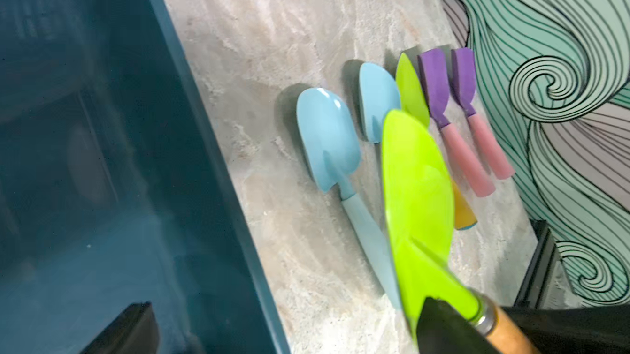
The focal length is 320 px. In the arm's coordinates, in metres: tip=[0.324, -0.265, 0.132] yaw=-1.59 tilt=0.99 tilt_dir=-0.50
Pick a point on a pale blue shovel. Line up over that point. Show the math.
Pale blue shovel: pixel (324, 116)
Spot straight below the gripper: (170, 287)
Offset right in the image ≈ 0.123 m
Offset up in the image ≈ 0.133 m
Image right, in the arm's axes = (cos(yaw), sin(yaw)) = (cos(-1.59), sin(-1.59)) = (-0.019, -1.000)
Image up, in the arm's axes = (-sin(yaw), cos(yaw)) = (1.000, -0.019)
Move = offset right · image right + offset up · image up = 0.123 · (-0.019, -1.000) + 0.133 · (1.000, -0.019) = (0.131, -0.126) m
Goal = tip + move = (0.324, -0.265) + (0.131, -0.126) = (0.455, -0.391) m
Distance to move = √(0.131² + (-0.126)²) = 0.182 m
Lined up to begin with (within 0.02 m)? 0.182 ≥ 0.02, so no
